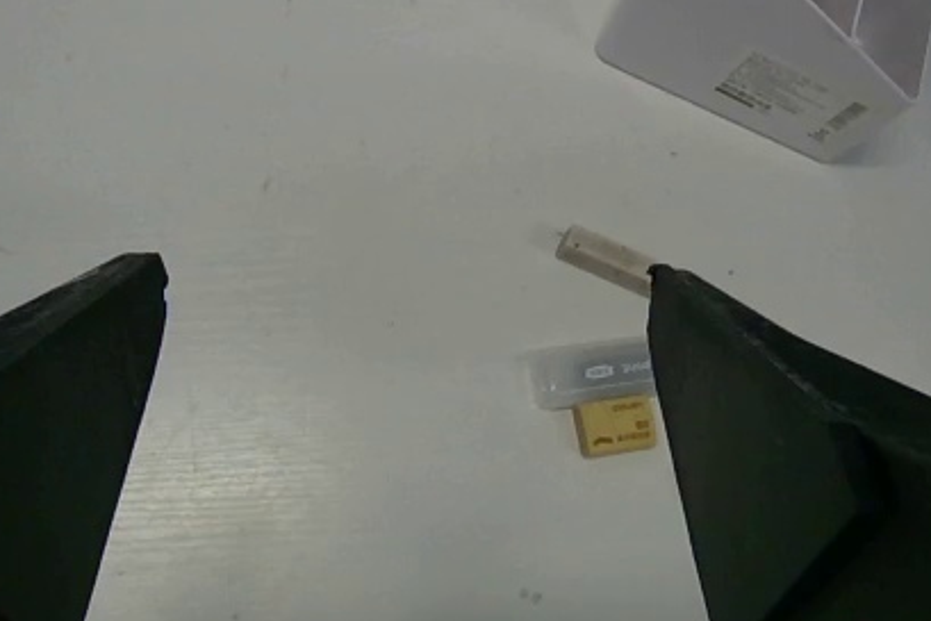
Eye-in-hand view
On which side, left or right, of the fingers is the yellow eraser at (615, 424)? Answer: Right.
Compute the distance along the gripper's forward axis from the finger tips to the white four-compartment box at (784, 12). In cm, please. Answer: 22.5 centimeters.
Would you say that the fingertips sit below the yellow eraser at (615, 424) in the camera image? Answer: No.
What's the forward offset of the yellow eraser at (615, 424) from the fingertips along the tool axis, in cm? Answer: 8.3 centimeters.
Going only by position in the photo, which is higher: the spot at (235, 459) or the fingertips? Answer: The fingertips.
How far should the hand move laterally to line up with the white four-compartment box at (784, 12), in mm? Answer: Right 156 millimeters.
